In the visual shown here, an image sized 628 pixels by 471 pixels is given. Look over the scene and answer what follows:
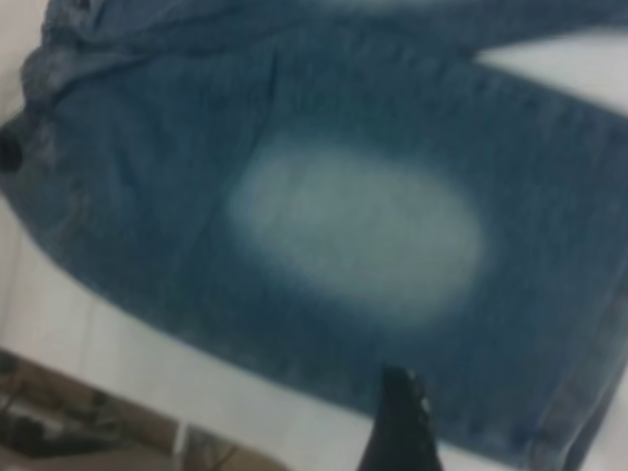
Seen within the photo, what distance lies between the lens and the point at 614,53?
1.101 ft

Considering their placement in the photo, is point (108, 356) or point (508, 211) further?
point (108, 356)

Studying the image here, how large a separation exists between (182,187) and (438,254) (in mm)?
190

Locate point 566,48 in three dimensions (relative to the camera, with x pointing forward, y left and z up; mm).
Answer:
(348, -138, 103)

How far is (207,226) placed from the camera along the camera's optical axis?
42.8 cm

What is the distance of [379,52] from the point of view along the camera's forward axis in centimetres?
39.6

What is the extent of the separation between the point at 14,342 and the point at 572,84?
0.437 metres

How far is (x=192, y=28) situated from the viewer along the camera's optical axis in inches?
18.12

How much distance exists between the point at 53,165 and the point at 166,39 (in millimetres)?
134

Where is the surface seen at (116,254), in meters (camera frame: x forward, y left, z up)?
(0.453, 0.142, -0.014)

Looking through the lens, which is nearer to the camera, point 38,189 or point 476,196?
point 476,196

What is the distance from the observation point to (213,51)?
0.449 meters

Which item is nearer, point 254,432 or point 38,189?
point 254,432

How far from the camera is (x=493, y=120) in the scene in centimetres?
35.5

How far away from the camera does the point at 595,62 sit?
0.339m

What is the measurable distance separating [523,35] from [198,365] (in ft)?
0.927

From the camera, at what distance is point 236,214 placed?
42.0cm

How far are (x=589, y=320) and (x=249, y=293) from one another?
199 millimetres

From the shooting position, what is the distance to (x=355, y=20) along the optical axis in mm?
410

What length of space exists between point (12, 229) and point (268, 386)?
275 mm

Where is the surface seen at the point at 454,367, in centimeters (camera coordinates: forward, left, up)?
(33.5, -7.5, -7.0)
